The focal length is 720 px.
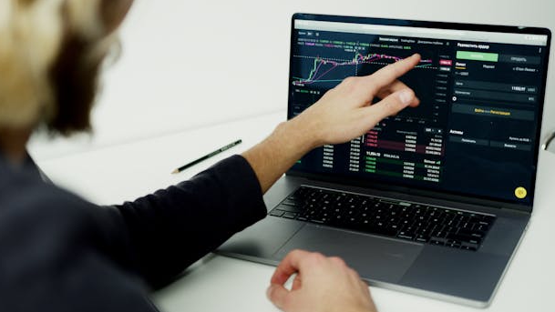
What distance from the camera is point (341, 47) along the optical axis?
1.37 m

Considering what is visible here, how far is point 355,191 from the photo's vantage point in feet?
4.49

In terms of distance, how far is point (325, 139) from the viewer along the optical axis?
125cm

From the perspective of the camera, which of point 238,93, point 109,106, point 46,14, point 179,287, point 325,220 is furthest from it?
point 238,93

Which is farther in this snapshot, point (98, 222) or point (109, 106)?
point (109, 106)

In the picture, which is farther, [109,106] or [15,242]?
[109,106]

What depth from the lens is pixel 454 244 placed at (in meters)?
1.12

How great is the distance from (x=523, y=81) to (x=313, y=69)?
39cm

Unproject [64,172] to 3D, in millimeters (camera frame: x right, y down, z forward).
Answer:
(-436, 34, 1476)

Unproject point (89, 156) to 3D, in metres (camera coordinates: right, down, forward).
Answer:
(-0.41, 0.00, 1.59)

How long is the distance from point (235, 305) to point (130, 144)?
2.63ft

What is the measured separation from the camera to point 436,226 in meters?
1.19

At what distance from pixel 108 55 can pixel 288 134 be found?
617 mm

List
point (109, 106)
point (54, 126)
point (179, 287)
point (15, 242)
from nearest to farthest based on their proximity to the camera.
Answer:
point (15, 242) → point (54, 126) → point (179, 287) → point (109, 106)

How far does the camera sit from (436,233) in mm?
1161

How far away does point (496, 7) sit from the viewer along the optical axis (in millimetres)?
2137

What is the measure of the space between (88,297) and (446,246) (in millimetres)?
742

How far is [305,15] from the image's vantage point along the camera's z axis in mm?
1385

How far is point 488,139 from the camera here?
128 cm

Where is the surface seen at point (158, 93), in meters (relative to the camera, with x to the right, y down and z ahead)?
(-0.29, -0.15, 1.75)

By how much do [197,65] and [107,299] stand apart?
4.47 feet

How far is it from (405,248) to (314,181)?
0.35 meters
